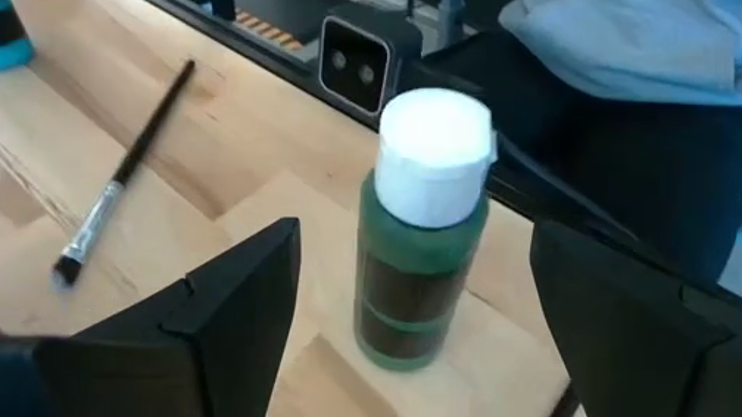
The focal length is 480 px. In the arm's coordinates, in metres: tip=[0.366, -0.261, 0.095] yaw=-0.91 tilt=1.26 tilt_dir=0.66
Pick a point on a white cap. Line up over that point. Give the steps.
White cap: pixel (435, 161)
Where the gripper would land: (420, 251)
Error right in the picture ≈ 0.001 m
Error up in the picture ≈ 0.005 m
Picture right, in the arm's axes = (cos(yaw), sin(yaw)) = (cos(-0.91), sin(-0.91)) = (0.614, -0.790)
Picture up, in the arm's axes = (-sin(yaw), cos(yaw)) = (0.790, 0.614)
Move = error right × picture right + error up × picture up = 0.001 × (0.614, -0.790) + 0.005 × (0.790, 0.614) = (0.005, 0.002) m
New position = tip + move = (0.366, -0.261) + (0.005, 0.002) = (0.371, -0.259) m
Length of the move = √(0.005² + 0.002²) = 0.005 m
Lined up before moving (within 0.02 m)? 0.005 < 0.02, so yes
